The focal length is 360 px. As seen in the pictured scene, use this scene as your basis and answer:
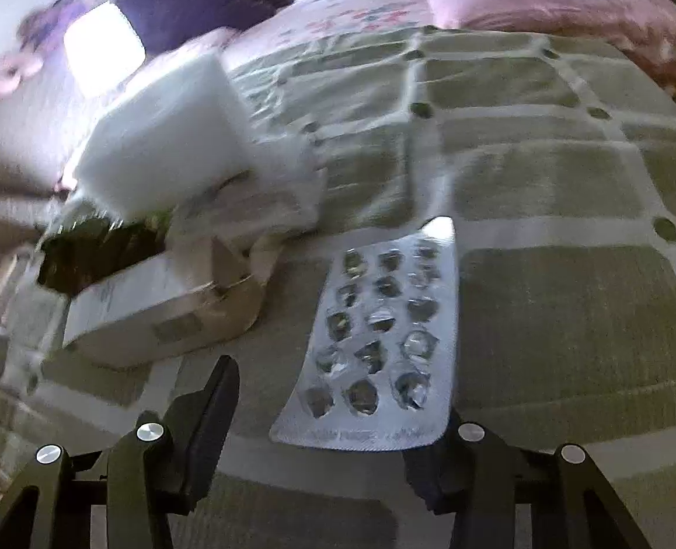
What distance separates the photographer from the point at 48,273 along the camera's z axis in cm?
18.2

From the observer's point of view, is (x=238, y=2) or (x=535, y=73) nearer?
(x=535, y=73)

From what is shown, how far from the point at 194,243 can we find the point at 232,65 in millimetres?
948

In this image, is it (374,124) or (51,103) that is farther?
(51,103)

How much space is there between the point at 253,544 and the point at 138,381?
9.8 centimetres

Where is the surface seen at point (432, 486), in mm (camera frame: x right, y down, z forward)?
(22, 46, 68)

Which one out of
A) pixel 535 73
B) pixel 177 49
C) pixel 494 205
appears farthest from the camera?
pixel 177 49

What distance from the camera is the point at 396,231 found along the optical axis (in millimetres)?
162

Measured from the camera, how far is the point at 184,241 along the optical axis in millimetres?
158

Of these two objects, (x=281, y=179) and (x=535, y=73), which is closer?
(x=281, y=179)

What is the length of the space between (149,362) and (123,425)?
3.6 centimetres

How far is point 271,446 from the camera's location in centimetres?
12.2

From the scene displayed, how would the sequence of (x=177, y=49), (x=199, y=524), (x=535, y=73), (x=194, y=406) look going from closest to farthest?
(x=194, y=406) → (x=199, y=524) → (x=535, y=73) → (x=177, y=49)

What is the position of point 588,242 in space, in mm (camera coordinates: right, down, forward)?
(111, -14, 131)

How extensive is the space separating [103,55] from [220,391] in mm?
855

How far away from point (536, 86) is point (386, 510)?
26.7 cm

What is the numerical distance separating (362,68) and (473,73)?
0.095 m

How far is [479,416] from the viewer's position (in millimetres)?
109

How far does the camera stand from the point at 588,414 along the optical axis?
9.7cm

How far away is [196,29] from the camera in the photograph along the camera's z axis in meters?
1.123

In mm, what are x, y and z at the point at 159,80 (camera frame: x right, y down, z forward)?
(-88, -98, 146)

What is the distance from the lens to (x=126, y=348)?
0.494ft

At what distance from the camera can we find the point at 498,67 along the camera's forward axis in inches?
8.92
